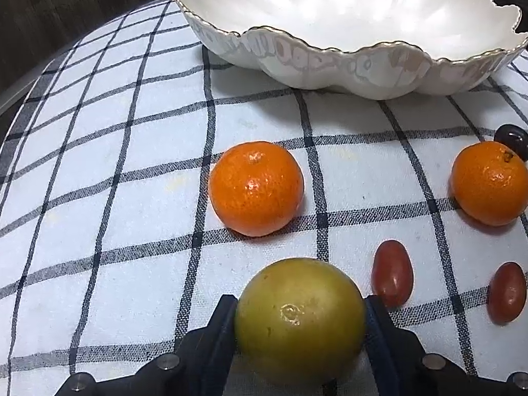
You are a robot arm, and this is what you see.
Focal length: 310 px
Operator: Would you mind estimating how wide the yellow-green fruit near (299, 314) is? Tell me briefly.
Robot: The yellow-green fruit near (299, 314) measures 43mm across.
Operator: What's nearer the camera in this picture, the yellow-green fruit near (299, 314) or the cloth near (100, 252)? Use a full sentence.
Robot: Looking at the yellow-green fruit near (299, 314) and the cloth near (100, 252), what sits nearer the lens is the yellow-green fruit.
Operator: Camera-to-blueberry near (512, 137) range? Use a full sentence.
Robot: In this image, the depth of the blueberry near (512, 137) is roughly 159mm.
